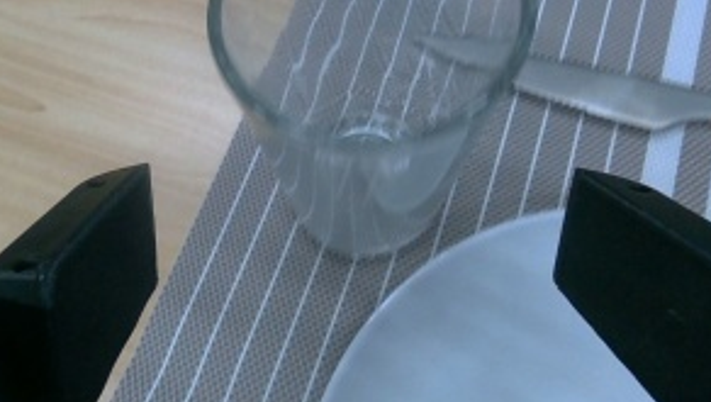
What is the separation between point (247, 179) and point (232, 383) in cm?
7.5

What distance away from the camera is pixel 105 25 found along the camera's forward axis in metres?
0.228

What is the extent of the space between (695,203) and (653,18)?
0.079m

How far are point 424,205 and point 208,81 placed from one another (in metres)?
0.116

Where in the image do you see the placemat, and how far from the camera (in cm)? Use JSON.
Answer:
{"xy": [205, 296], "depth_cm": 19.3}

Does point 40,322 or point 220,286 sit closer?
point 40,322

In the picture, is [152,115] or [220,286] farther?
[152,115]

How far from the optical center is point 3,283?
6.0 cm

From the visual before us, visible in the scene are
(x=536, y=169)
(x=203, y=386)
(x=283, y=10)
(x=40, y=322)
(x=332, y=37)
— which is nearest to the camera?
(x=40, y=322)

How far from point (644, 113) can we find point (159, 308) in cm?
19.6

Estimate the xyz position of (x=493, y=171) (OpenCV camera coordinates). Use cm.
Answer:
(5.1, -1.1, 20.6)

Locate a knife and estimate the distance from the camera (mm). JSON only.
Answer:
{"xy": [644, 101], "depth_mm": 209}

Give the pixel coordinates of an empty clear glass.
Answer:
[373, 64]

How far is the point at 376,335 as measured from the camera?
0.567ft

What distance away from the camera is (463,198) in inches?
7.98

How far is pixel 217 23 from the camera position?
0.350 feet

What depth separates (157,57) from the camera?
0.223m

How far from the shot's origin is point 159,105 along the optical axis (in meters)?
0.216

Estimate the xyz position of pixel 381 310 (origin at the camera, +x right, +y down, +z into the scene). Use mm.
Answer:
(8, 35, 174)

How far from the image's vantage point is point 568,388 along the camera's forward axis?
18.1 cm
